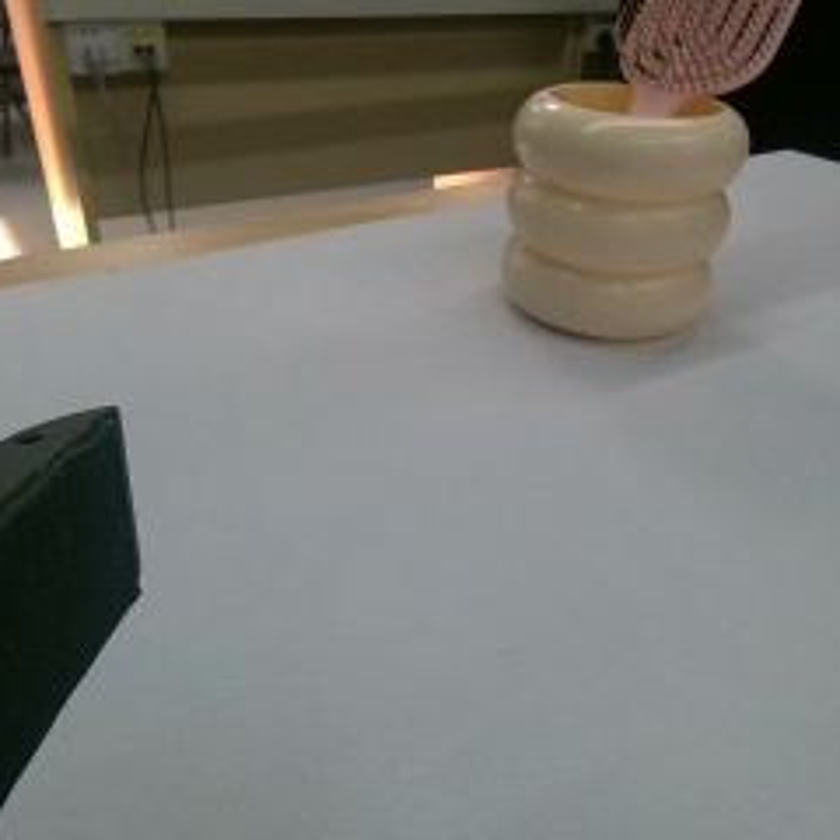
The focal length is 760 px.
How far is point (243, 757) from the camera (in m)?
0.174
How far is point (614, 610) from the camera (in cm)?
21.7
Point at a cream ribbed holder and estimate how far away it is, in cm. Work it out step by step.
Pixel: (621, 211)
Endpoints: (611, 339), (633, 116)
Apparent size = √((633 − 611)² + (339 − 116)²) = 224 px
Real size ≈ 9.5 cm
Distance = focal length × real size / apparent size = 760 × 9.5 / 224 = 32.2 cm
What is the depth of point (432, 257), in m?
0.440
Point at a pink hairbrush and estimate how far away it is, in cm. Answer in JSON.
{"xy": [698, 43], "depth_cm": 33.0}
